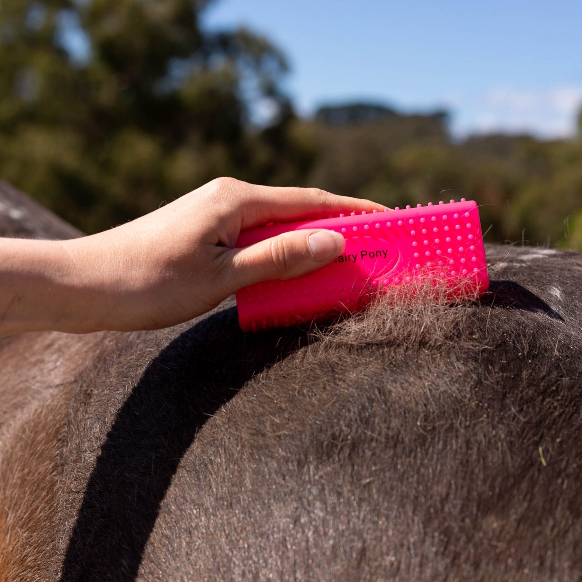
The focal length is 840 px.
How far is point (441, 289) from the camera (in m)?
0.440
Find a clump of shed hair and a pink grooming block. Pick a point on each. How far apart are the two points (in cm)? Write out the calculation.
Clump of shed hair: pixel (407, 317), depth ≈ 42.8 cm
Pink grooming block: pixel (370, 262), depth ≈ 44.3 cm
Difference across the image ≈ 3.3 cm
Depth difference = 44.3 − 42.8 = 1.5 cm
Total distance = √(difference across the image² + depth difference²) = √(3.3² + 1.5²) = 3.6 cm
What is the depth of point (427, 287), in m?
0.443
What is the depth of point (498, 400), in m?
0.392
